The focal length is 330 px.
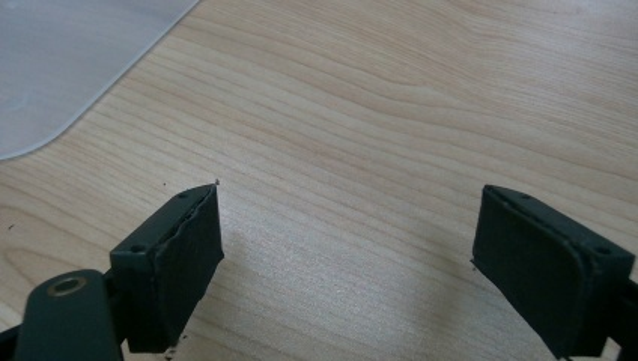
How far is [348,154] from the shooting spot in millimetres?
125

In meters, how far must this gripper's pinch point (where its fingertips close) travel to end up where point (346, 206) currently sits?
0.004

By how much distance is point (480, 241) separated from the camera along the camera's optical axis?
9.0 cm

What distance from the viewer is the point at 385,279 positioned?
10.4cm

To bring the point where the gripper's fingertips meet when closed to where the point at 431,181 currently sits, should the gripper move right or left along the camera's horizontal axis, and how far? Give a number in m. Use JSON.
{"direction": "right", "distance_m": 0.033}

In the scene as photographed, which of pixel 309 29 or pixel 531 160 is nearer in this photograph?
pixel 531 160

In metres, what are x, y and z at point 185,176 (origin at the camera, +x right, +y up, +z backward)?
(-0.048, 0.001, -0.117)

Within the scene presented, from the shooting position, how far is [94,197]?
11.2cm

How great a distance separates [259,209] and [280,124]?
0.121 ft

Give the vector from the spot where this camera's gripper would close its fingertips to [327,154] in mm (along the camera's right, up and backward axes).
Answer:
(-5, 16, -12)

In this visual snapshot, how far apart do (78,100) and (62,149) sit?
0.92 inches

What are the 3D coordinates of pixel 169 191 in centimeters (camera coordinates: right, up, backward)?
(-5.2, -0.4, -11.4)

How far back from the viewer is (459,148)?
129 millimetres

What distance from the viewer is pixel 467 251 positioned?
4.32 inches

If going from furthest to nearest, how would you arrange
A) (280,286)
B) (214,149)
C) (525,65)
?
1. (525,65)
2. (214,149)
3. (280,286)

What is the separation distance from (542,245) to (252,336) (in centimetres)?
7.8

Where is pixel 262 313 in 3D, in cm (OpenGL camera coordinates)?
(-1.7, -4.0, -9.8)

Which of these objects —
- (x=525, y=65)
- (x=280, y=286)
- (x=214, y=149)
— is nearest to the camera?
(x=280, y=286)

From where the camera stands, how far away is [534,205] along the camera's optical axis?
2.97 inches

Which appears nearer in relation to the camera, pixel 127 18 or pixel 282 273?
pixel 282 273

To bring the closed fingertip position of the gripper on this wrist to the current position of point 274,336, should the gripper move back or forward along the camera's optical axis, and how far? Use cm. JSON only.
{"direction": "back", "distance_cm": 1.7}

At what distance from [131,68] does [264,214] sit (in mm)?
90

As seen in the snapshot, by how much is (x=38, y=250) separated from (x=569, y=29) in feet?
0.811

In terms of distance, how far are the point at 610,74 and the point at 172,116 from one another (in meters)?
0.198

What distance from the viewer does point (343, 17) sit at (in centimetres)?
16.1

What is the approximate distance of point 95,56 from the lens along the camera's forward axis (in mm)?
141
